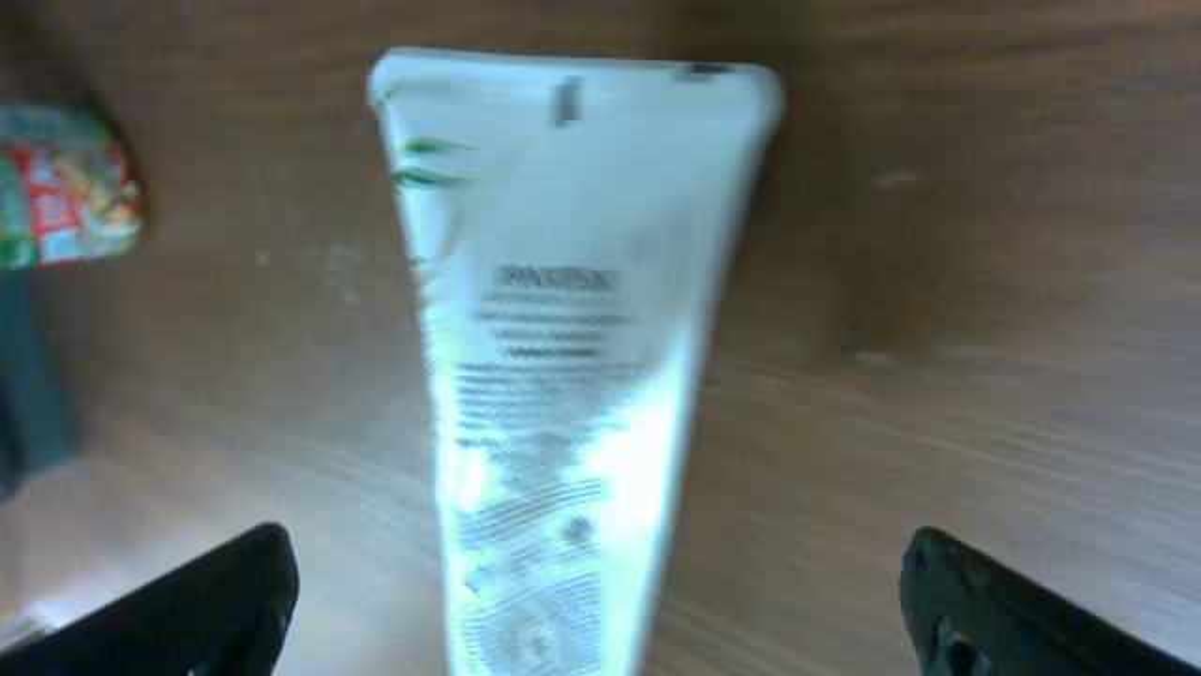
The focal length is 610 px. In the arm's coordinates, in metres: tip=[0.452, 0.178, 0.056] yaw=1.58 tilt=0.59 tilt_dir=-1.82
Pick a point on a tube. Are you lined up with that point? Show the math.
Tube: pixel (573, 162)
Going straight down, the gripper lands at: (739, 419)
Offset right in the image: about -0.023 m
Offset up in the image: about 0.059 m
Image right, in the arm's axes = (cos(yaw), sin(yaw)) = (cos(1.58), sin(1.58)) = (-0.009, 1.000)
Image up, in the arm's axes = (-sin(yaw), cos(yaw)) = (-1.000, -0.009)
Move = offset right * image right + offset up * image up = -0.023 * (-0.009, 1.000) + 0.059 * (-1.000, -0.009) = (-0.059, -0.024) m
New position = tip + move = (0.452, 0.178) + (-0.059, -0.024) = (0.393, 0.154) m
Length of the move = sqrt((-0.059)^2 + (-0.024)^2) = 0.064 m
Lined up (within 0.02 m)? 0.064 >= 0.02, so no
